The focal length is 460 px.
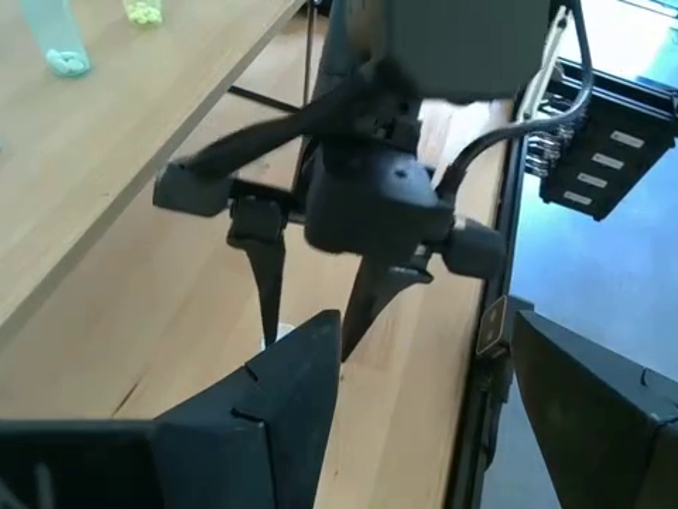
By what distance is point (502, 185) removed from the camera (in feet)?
1.67

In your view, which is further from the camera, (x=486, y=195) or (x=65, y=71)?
(x=486, y=195)

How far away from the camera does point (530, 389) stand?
0.09 m

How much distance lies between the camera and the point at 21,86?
28.8 centimetres

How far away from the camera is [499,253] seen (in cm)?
24.2

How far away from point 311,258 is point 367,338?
0.09m

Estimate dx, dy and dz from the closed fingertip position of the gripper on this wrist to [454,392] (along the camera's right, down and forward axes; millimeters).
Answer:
(73, 91, 253)

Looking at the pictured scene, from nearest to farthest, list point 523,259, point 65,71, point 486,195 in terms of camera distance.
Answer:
point 65,71 → point 486,195 → point 523,259

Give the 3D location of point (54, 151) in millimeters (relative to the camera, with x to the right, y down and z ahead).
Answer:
(-154, -56, 263)

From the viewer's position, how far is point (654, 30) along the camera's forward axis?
105.21 inches

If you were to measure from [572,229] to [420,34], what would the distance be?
5.440 feet

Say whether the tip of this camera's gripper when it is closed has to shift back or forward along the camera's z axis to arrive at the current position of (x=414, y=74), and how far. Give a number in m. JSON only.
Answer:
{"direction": "forward", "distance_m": 0.047}

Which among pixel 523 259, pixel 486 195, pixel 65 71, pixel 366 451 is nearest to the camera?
pixel 65 71

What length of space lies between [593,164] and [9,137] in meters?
0.69

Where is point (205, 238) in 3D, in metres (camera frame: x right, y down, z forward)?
(-0.116, -0.014, 0.417)

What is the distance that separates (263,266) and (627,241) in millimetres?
1747

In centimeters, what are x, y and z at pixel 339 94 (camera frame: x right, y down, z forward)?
(0.1, -7.0, 20.0)

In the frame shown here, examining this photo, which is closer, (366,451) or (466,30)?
(466,30)

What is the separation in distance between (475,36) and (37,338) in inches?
14.05

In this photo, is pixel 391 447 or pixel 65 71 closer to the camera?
pixel 65 71

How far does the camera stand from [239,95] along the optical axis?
0.53 metres

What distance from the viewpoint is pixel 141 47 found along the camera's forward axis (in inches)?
12.79

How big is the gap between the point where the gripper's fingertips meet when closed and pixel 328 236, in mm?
94

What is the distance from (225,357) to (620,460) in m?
0.33

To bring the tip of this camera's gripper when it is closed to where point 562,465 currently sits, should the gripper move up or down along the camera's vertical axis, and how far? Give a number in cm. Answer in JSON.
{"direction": "down", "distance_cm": 1.7}

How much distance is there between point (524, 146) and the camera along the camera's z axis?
1.796ft

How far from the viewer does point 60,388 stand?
1.090 feet
